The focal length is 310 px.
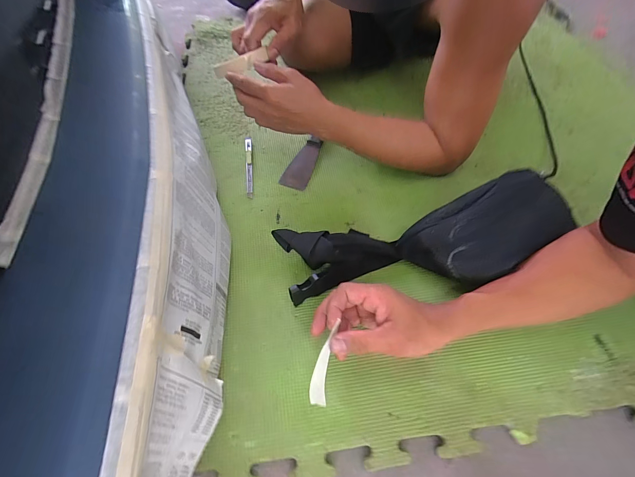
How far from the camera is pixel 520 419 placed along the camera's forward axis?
0.35m

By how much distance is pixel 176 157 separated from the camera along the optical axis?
0.34m

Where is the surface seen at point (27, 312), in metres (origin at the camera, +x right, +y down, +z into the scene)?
(-0.183, 0.046, 0.194)

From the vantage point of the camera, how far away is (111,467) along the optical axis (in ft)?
0.57

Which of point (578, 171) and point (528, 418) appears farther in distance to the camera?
point (578, 171)

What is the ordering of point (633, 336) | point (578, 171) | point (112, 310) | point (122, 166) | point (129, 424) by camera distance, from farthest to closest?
point (578, 171) > point (633, 336) > point (122, 166) > point (112, 310) > point (129, 424)

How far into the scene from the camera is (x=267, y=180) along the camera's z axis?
53.0cm

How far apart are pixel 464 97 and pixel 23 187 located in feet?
1.64

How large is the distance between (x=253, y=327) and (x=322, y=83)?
0.55m

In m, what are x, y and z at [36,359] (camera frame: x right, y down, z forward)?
(-0.171, 0.073, 0.187)

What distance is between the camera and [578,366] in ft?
1.25

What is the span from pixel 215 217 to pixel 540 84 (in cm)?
77.7

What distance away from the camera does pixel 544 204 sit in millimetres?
395

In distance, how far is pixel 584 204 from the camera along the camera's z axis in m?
0.51

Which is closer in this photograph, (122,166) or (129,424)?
(129,424)

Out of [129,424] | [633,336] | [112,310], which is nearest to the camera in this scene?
[129,424]

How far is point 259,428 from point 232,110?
0.56 m

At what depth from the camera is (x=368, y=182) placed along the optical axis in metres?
0.51

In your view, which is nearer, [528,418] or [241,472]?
[241,472]

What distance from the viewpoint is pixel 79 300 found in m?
0.21

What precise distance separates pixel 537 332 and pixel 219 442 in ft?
1.33

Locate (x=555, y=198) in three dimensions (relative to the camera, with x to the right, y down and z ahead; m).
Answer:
(0.318, -0.054, 0.413)

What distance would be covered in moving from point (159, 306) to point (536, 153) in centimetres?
67.1
